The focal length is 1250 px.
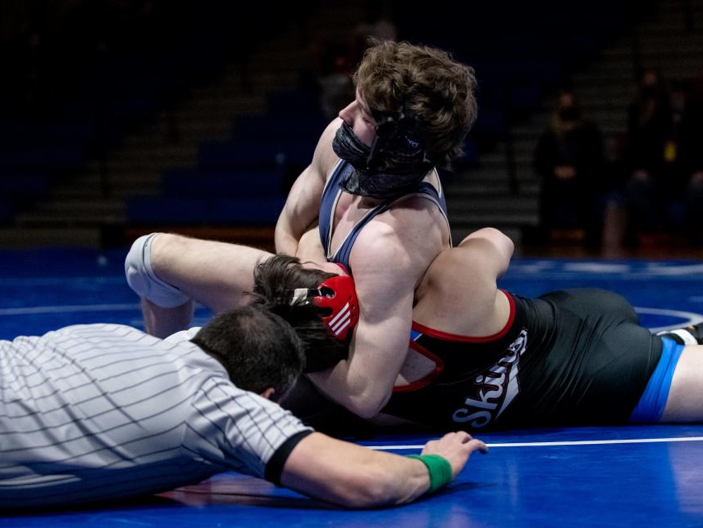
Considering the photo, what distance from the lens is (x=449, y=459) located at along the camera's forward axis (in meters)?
2.73

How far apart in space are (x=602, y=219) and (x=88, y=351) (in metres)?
9.26

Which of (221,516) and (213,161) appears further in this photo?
(213,161)

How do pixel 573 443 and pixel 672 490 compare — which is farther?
pixel 573 443

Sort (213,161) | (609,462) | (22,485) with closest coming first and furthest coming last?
(22,485) < (609,462) < (213,161)

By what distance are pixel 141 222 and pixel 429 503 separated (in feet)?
34.0

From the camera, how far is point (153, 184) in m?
13.8

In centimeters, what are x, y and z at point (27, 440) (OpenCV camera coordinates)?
(-63, 34, 244)

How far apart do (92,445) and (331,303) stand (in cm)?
80

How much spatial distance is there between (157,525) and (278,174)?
1003 cm

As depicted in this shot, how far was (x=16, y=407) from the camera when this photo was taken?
245cm

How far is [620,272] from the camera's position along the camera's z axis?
844 centimetres

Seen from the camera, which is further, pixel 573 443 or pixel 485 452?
pixel 573 443

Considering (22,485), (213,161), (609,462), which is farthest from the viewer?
(213,161)

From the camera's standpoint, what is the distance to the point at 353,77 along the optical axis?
3.37m

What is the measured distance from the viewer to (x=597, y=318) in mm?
3675

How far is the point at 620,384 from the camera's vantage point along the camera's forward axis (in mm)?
3524

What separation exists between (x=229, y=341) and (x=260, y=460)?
0.95 ft

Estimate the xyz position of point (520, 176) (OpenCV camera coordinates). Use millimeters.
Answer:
(1686, -868, 12433)

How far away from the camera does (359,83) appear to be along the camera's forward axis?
3.21m

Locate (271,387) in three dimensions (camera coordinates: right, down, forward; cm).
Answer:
(-17, 25, 258)

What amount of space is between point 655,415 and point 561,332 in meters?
0.35

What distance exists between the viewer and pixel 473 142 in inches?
493
